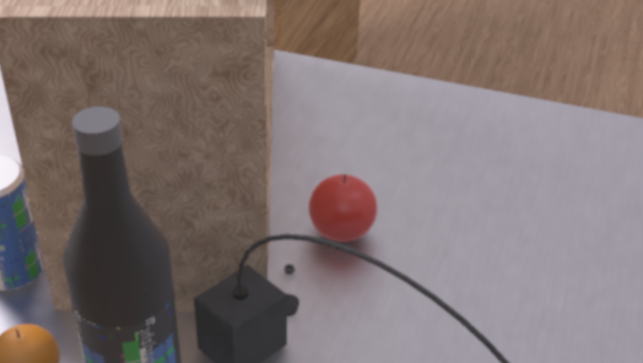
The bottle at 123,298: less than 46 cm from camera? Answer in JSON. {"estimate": false}
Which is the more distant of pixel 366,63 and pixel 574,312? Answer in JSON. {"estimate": "pixel 366,63"}
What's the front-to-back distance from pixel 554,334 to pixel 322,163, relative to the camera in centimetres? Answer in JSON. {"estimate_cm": 19.4}
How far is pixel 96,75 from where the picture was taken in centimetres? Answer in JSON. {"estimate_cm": 66.8}
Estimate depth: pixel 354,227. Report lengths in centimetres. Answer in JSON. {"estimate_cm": 88.1}
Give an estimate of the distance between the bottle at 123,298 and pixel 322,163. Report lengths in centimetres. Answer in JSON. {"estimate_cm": 45.8}
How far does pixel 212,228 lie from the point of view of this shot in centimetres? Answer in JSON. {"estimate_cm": 76.7}
